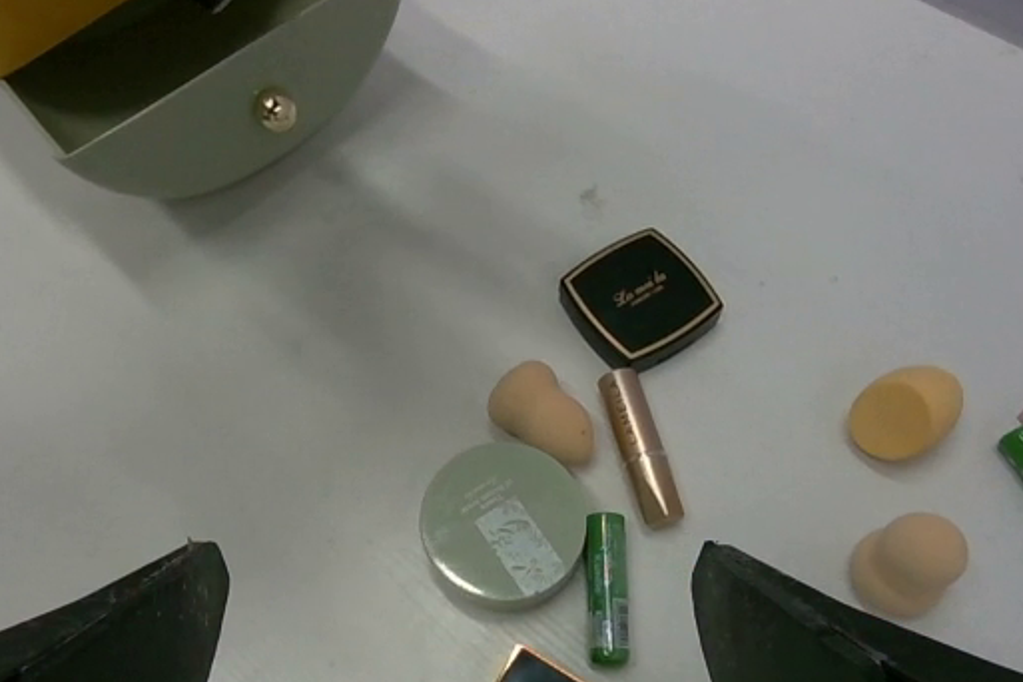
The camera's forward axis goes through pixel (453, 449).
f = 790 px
Could you estimate the x, y, z coordinates of the black square compact relative to the camera? I'd like them in centimeters, and the axes are x forward, y right, z up. (40.5, 9.7, 7.9)
Measured from the camera, what are the coordinates of the pale green disc along x forward, y right, z up? Please use centimeters. (35.4, 2.3, -3.3)
How is the peach sponge positioned relative to the camera? Give its x, y, z in centimeters, where the axes are x forward, y right, z up. (37.0, 4.1, 1.6)
